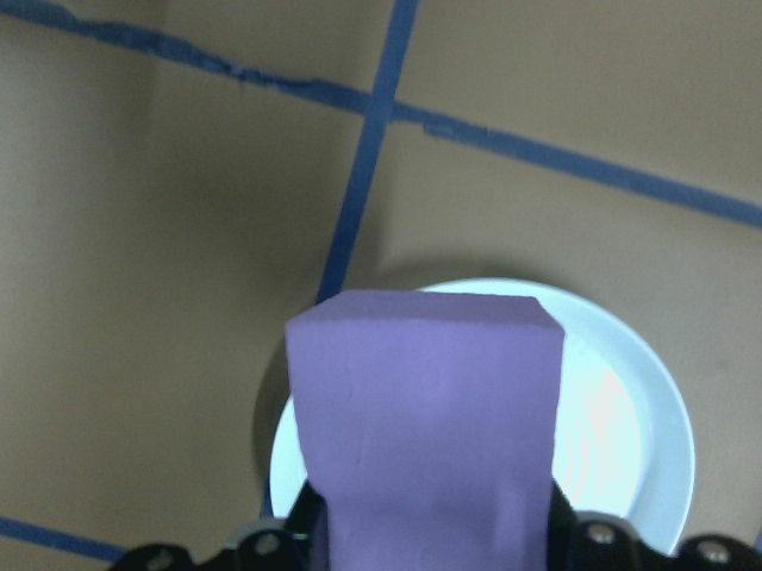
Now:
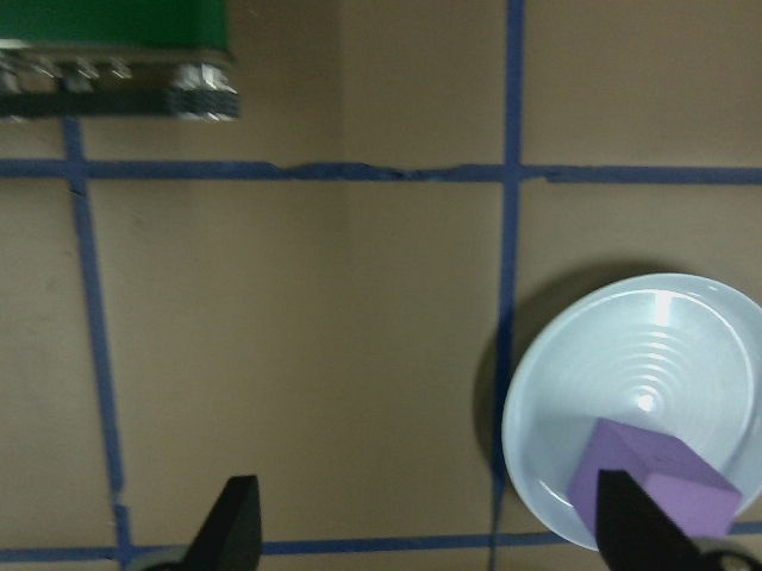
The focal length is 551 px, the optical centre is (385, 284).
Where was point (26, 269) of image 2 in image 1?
out of view
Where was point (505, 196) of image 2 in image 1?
[366, 134]
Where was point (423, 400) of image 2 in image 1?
[202, 379]
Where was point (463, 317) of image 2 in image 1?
[278, 282]
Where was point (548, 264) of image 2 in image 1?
[403, 242]
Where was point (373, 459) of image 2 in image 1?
[120, 441]
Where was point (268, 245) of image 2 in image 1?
[40, 116]
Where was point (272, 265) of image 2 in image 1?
[39, 144]
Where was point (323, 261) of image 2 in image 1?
[107, 156]
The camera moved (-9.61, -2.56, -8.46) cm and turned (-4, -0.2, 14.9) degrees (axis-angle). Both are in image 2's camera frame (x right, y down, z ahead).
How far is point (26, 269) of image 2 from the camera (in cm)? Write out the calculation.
In image 1: out of view, so can't triangulate
Depth by eye ~ 31.0 cm
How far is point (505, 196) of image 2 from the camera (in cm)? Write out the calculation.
In image 1: (366, 134)
Lens distortion: small
Corrected for the turn = (366, 134) rotated by (4, 0.2, -14.9) degrees = (324, 102)
Shift in x = 324 - 505 = -181 px
Pixels from centre = 324 - 385 = -61 px
Depth = (focal length * move right - pixels from centre * move ahead) / shift = (551 * (-9.61) - (-61) * (-8.46)) / (-181) = (-5295.11 - 516.06) / (-181) = -5811.17 / (-181) = 32.1 cm
